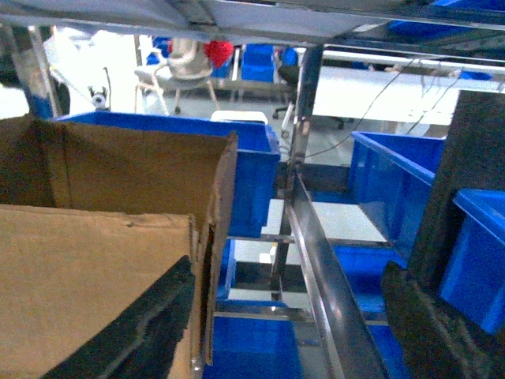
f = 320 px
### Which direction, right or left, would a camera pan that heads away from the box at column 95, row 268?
right

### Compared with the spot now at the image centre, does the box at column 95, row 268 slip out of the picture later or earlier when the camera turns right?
earlier

